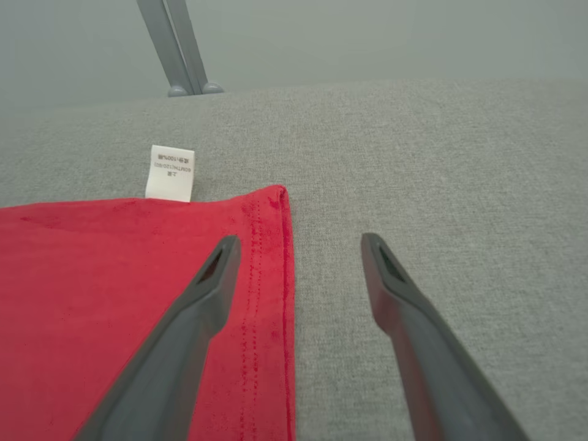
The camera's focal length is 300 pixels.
[request] camera to the white tag distance pls
Use a full sentence.
[reply] By my estimate, the white tag is 7.2 in from the camera.
